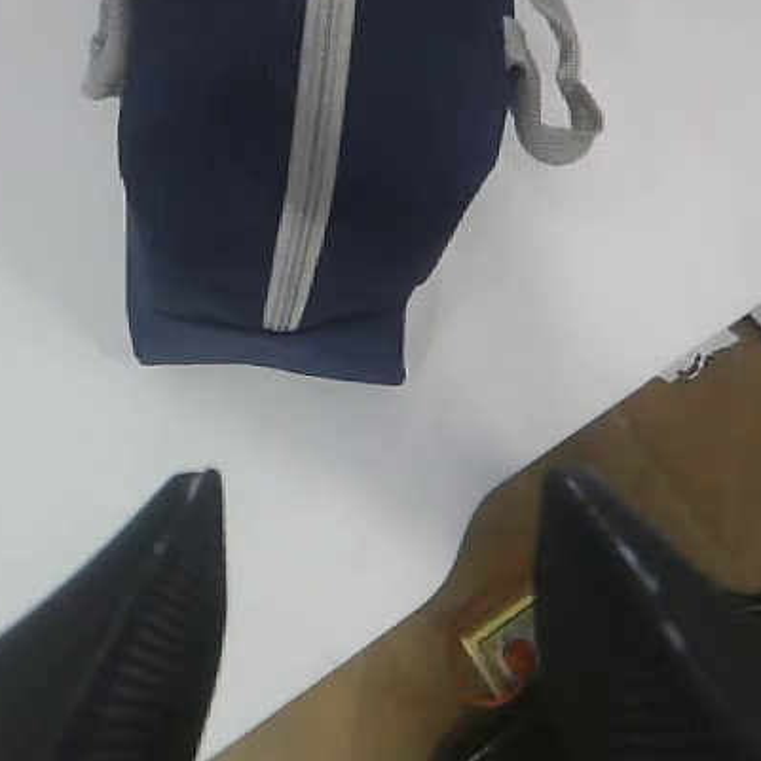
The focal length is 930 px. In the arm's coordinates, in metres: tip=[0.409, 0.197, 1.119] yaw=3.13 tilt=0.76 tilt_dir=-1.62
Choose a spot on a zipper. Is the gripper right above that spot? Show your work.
Zipper: at (325, 46)
Spot straight below the gripper: (342, 637)
Gap right in the picture ≈ -0.012 m
Gap up in the picture ≈ 0.153 m
Picture right, in the arm's axes = (cos(yaw), sin(yaw)) = (cos(3.13), sin(3.13)) = (-1.000, 0.012)
Picture up, in the arm's axes = (-sin(yaw), cos(yaw)) = (-0.012, -1.000)
Move = gap right · picture right + gap up · picture up = -0.012 · (-1.000, 0.012) + 0.153 · (-0.012, -1.000) = (0.010, -0.153) m
Goal = tip + move = (0.409, 0.197) + (0.010, -0.153) = (0.419, 0.044) m
Length of the move = √(0.010² + (-0.153)²) = 0.153 m
Lined up (within 0.02 m)? 0.153 ≥ 0.02, so no
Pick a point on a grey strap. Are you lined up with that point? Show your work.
Grey strap: at (553, 143)
Spot straight below the gripper: (342, 637)
Gap right in the picture ≈ 0.081 m
Gap up in the picture ≈ 0.187 m
Picture right, in the arm's axes = (cos(yaw), sin(yaw)) = (cos(3.13), sin(3.13)) = (-1.000, 0.012)
Picture up, in the arm's axes = (-sin(yaw), cos(yaw)) = (-0.012, -1.000)
Move = gap right · picture right + gap up · picture up = 0.081 · (-1.000, 0.012) + 0.187 · (-0.012, -1.000) = (-0.083, -0.186) m
Goal = tip + move = (0.409, 0.197) + (-0.083, -0.186) = (0.326, 0.011) m
Length of the move = √((-0.083)² + (-0.186)²) = 0.204 m
Lined up (within 0.02 m)? 0.204 ≥ 0.02, so no
